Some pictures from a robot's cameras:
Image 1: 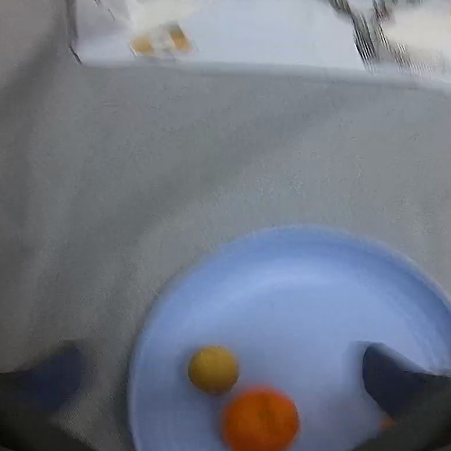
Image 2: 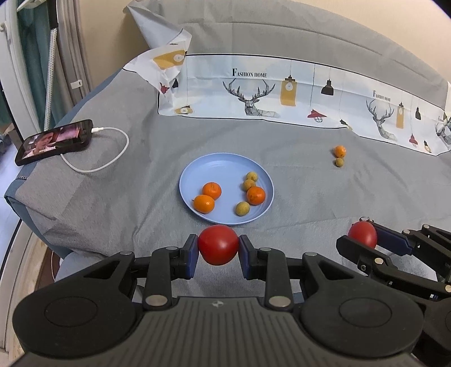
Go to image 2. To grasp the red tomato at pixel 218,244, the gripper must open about 2.8 cm.
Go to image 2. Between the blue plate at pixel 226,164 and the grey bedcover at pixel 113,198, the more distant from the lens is the blue plate.
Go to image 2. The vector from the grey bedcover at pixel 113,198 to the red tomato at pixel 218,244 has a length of 27.2 cm.
